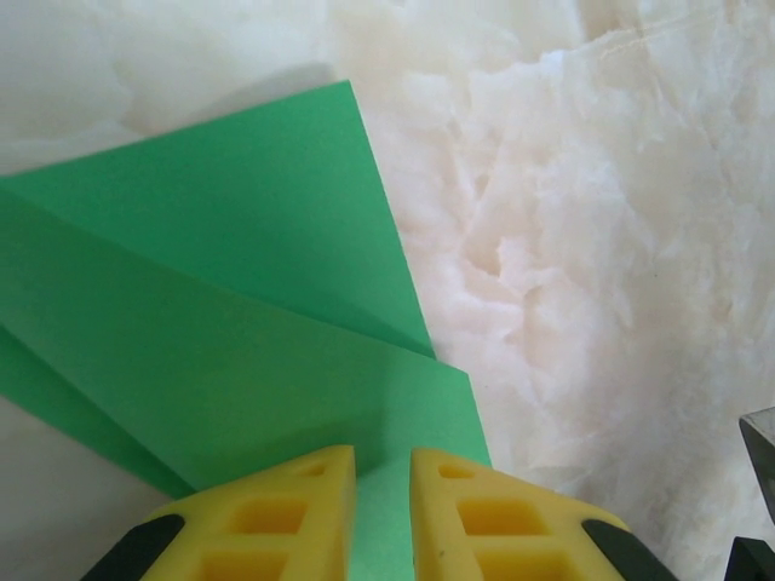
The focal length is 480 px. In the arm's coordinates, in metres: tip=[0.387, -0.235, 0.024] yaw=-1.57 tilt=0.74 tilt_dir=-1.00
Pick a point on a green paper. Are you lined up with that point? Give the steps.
Green paper: pixel (230, 384)
Spot straight below the gripper: (374, 462)
Offset right in the image ≈ -0.029 m
Offset up in the image ≈ 0.021 m
Image right, in the arm's axes = (cos(yaw), sin(yaw)) = (cos(-1.57), sin(-1.57)) = (0.001, -1.000)
Image up, in the arm's axes = (-sin(yaw), cos(yaw)) = (1.000, 0.001)
Move = offset right · image right + offset up · image up = -0.029 · (0.001, -1.000) + 0.021 · (1.000, 0.001) = (0.021, 0.029) m
Goal = tip + move = (0.387, -0.235) + (0.021, 0.029) = (0.408, -0.206) m
Distance to move = √(0.021² + 0.029²) = 0.036 m
Lined up (within 0.02 m)? 0.036 ≥ 0.02, so no
